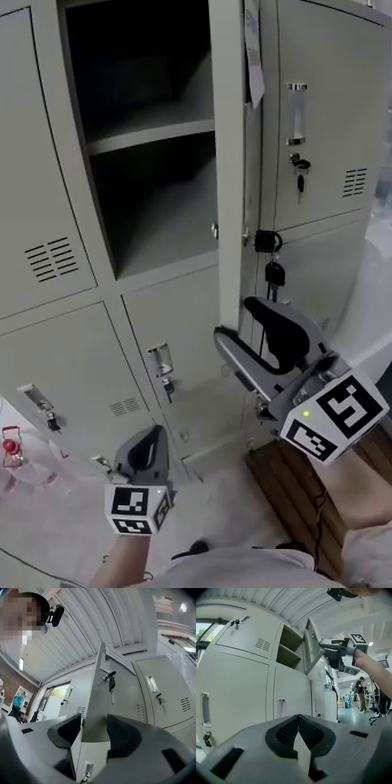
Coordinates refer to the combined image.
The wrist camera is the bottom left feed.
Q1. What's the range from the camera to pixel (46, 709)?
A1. 1.93 m

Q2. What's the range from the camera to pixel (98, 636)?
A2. 1.06 m

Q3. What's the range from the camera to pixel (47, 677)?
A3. 2.58 m

